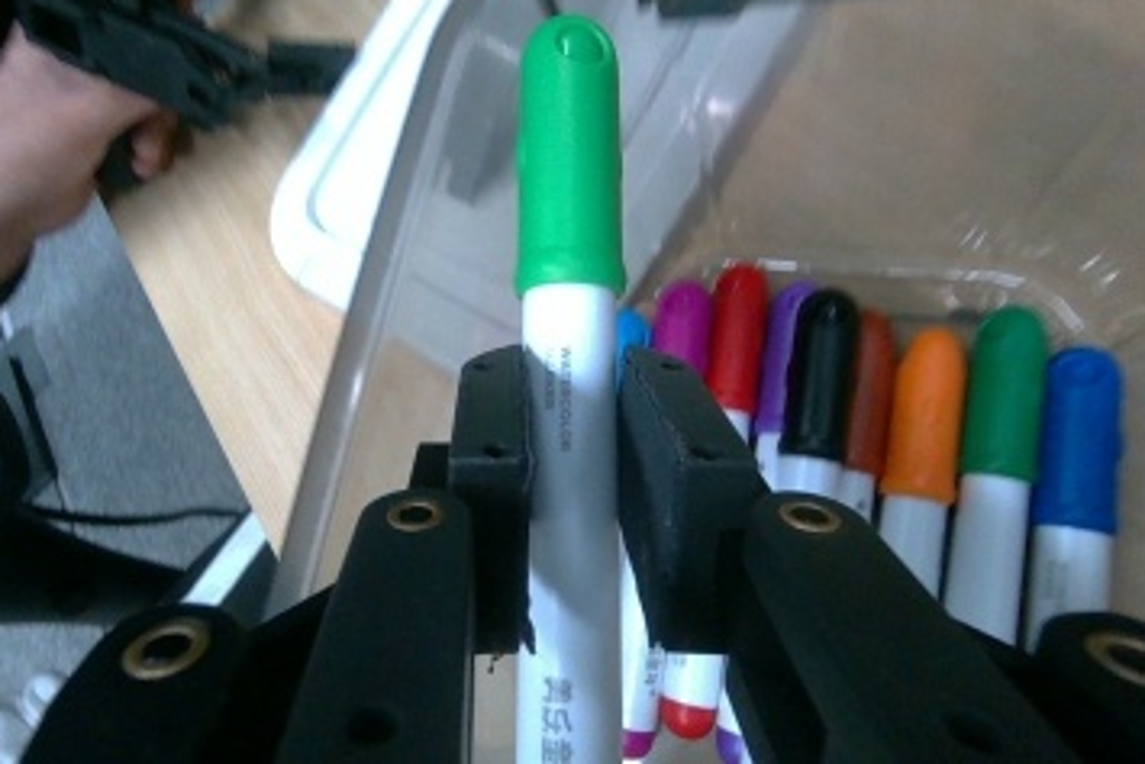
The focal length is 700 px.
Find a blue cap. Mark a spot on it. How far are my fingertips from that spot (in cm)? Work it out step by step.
Where the fingertips would meet: at (557, 430), depth ~ 11.2 cm
Blue cap: at (1078, 433), depth ~ 17.2 cm
Ahead = object depth - fingertip depth = 17.2 - 11.2 = 6.0 cm
Right of the fingertips ~ 13.4 cm
Down from the fingertips ~ 0.5 cm
Straight-line distance = sqrt(ahead**2 + right**2 + down**2) = sqrt(6.0**2 + 13.4**2 + 0.5**2) = 14.7 cm
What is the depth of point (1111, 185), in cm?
19.9
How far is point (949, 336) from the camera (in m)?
0.186
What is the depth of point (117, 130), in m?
0.315
